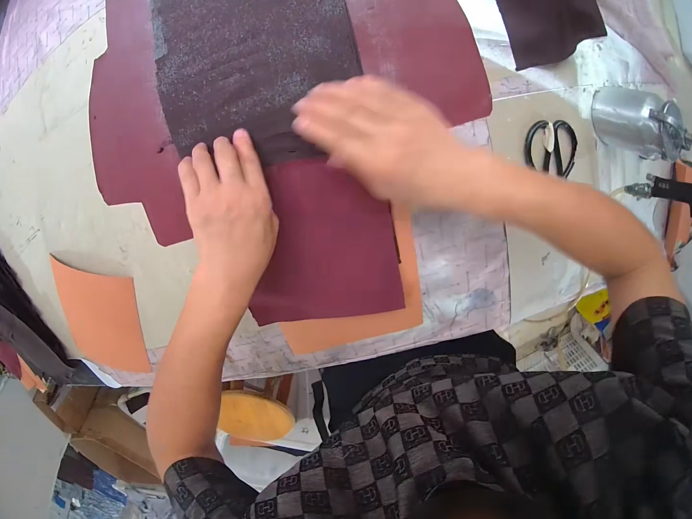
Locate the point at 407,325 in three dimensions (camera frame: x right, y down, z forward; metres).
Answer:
(0.097, 0.105, 0.456)

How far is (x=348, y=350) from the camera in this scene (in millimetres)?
465

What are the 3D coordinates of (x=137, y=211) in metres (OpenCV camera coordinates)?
(-0.281, -0.067, 0.323)

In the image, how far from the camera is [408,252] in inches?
15.47

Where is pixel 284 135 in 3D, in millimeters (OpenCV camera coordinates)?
(-69, -138, 303)

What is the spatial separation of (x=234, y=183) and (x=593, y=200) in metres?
0.351

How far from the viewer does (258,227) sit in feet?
0.906

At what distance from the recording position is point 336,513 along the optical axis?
0.171 metres

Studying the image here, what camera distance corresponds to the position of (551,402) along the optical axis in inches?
6.65

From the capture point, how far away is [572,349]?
1.533 metres

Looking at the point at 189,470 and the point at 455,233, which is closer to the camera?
the point at 189,470

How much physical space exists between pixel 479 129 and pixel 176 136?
0.365 m

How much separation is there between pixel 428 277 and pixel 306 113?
0.282 meters

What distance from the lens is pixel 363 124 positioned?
0.227 meters

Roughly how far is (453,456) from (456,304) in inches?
11.43

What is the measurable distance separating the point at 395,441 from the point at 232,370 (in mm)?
348

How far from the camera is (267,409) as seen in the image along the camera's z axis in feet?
2.480

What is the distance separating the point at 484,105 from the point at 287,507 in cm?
46.6

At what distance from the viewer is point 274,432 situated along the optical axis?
0.814 m
